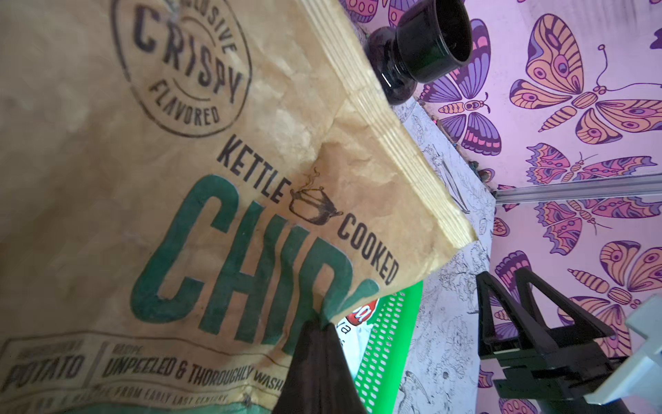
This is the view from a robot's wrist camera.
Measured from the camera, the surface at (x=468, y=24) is 0.298 m away.
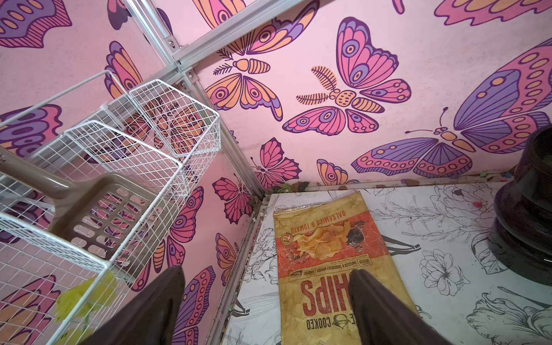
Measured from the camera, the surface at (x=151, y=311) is 0.068 m away.
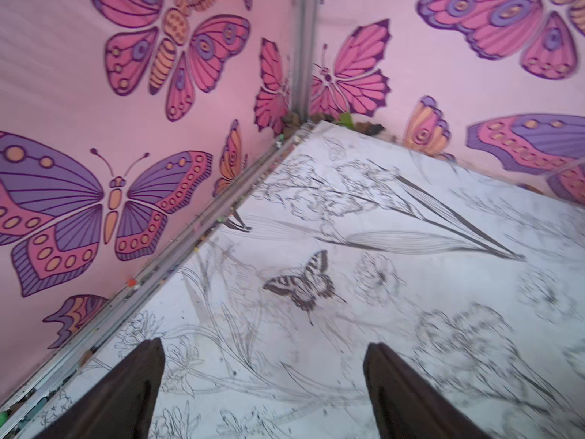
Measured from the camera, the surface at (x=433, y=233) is 0.339 m away.
